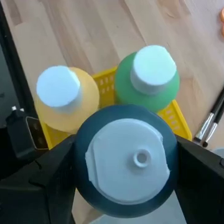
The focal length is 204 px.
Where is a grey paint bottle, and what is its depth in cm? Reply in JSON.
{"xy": [125, 158], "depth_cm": 7.3}
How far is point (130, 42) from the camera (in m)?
0.306
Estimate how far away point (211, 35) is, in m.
0.306
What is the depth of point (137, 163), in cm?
7.1
